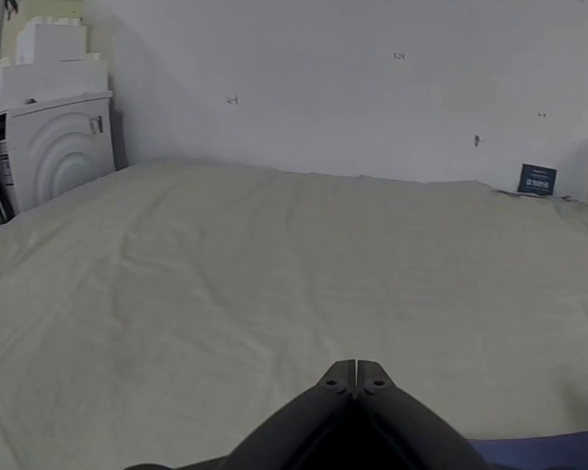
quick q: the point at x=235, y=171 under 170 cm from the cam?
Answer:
yes
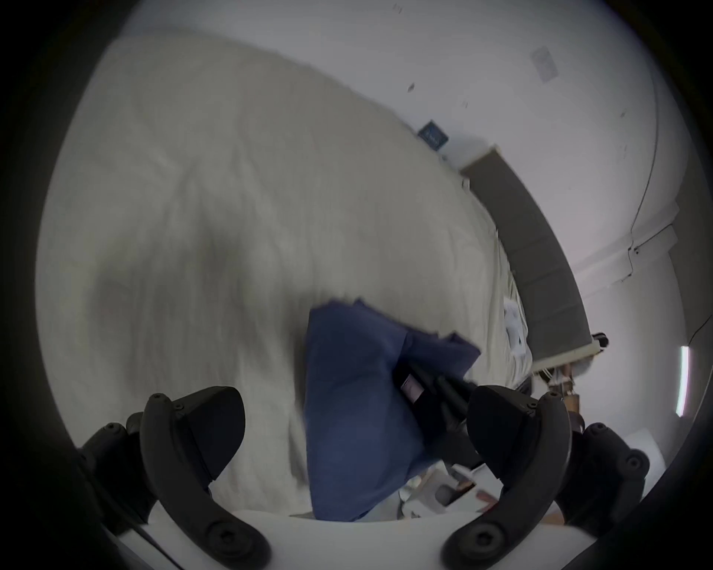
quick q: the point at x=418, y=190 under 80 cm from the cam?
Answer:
yes
